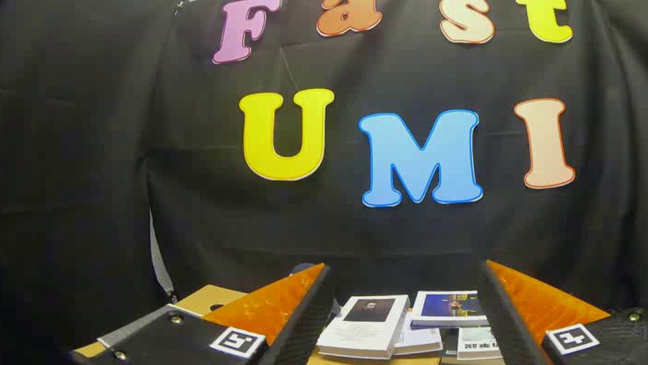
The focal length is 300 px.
Q1. In this image, which is closer: pixel (542, 118) or pixel (200, 214)?
A1. pixel (542, 118)

Q2. In this image, which is closer: pixel (477, 328) or pixel (249, 259)?
A2. pixel (477, 328)

Q3. In this image, which is closer: pixel (208, 54) or pixel (212, 304)?
A3. pixel (212, 304)

Q4. How far does pixel (222, 29) lie from the point of view of this shot in millimetres? Digits only.
A4. 1074

Q5. Pixel (208, 54) and pixel (222, 29): distance in millimetres? Digits only.
A5. 133

